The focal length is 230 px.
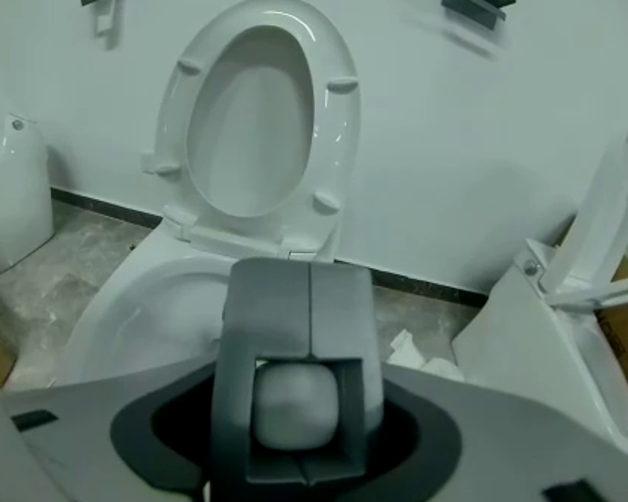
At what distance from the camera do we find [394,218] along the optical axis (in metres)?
0.796

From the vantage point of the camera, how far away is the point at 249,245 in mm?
394

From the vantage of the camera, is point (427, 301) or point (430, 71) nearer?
point (430, 71)

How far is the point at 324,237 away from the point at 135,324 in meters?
0.376

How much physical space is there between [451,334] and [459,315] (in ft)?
0.472

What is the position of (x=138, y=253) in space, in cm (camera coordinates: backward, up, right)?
(-35.5, -0.9, -33.0)

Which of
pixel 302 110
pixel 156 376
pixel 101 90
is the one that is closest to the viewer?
pixel 156 376

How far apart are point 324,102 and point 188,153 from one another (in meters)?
0.237

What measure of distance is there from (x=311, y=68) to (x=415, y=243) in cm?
74.2

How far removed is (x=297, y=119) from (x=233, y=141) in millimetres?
125

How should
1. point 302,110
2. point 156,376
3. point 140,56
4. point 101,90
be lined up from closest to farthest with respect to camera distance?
point 156,376, point 302,110, point 140,56, point 101,90

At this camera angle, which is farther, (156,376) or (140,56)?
(140,56)

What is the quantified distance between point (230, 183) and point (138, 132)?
649mm

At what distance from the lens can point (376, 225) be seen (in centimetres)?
82.4

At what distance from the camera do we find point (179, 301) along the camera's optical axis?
0.433 m

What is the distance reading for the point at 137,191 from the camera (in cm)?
81.5

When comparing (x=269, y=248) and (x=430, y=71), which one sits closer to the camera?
(x=269, y=248)

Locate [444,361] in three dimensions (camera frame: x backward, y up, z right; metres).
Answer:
(-0.699, -0.383, 0.455)

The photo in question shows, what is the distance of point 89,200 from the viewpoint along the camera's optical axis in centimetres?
85.9

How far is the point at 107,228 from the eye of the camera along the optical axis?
2.813 feet

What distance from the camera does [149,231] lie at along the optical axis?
919mm

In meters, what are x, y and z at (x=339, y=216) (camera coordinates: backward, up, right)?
(-0.377, 0.058, 0.043)

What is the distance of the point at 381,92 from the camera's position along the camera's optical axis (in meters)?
0.544
